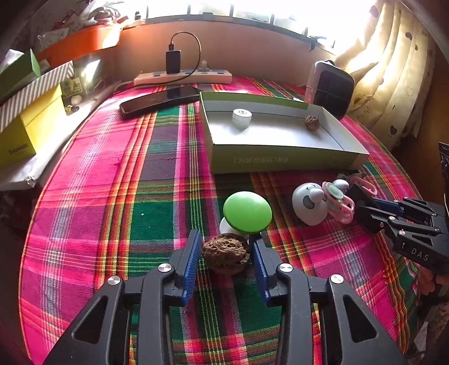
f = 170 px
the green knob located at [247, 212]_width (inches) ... 1.3
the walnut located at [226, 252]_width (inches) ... 1.2
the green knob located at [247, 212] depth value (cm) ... 11.2
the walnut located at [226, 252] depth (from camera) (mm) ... 97
